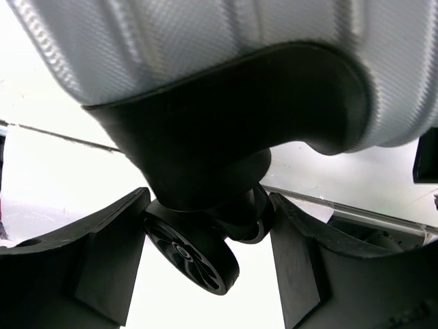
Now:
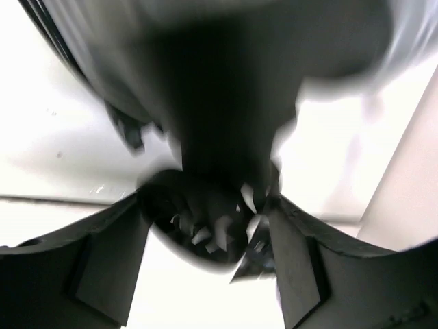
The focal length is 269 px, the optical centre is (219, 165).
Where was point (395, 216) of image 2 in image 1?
out of view
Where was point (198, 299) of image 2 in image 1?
[257, 273]
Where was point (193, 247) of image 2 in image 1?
moved
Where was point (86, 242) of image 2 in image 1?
on the gripper
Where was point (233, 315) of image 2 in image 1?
hidden
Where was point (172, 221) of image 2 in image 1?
moved
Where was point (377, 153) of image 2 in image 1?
out of view
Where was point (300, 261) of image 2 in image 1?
on the gripper
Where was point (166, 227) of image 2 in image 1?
moved
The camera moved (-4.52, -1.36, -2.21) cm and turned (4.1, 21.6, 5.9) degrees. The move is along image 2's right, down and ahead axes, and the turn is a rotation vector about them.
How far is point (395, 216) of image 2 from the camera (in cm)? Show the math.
In image 1: out of view, so can't triangulate
Estimated depth ≈ 64.5 cm
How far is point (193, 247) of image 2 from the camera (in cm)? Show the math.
In image 1: it moved, so can't triangulate
Estimated depth ≈ 13.7 cm
